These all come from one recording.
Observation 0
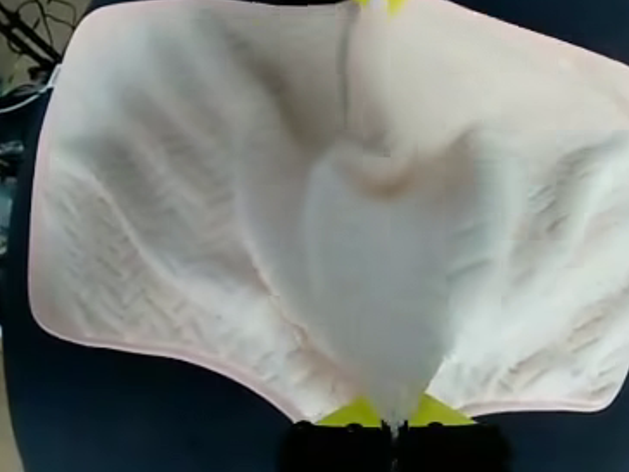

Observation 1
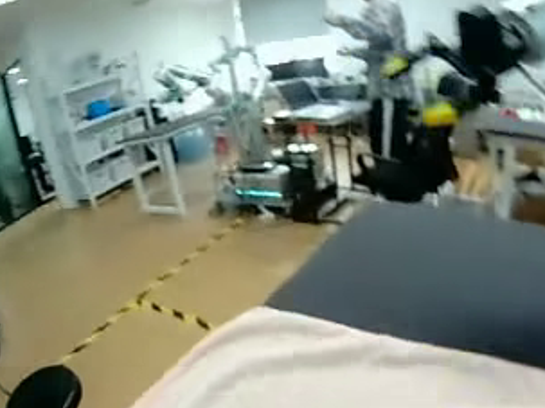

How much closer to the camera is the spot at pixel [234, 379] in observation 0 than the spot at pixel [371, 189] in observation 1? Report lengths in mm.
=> 1794 mm
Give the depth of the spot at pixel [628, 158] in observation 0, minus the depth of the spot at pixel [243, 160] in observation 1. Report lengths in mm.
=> -2584 mm
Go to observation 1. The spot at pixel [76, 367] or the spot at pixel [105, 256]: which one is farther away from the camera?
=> the spot at pixel [105, 256]
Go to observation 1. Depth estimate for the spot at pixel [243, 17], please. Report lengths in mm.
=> 4506 mm
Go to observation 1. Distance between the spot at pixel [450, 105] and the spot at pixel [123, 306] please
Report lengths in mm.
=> 1927 mm
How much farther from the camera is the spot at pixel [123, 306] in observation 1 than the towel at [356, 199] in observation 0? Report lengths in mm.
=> 1664 mm
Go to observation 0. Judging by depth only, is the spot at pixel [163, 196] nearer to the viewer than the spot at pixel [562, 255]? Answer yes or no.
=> no
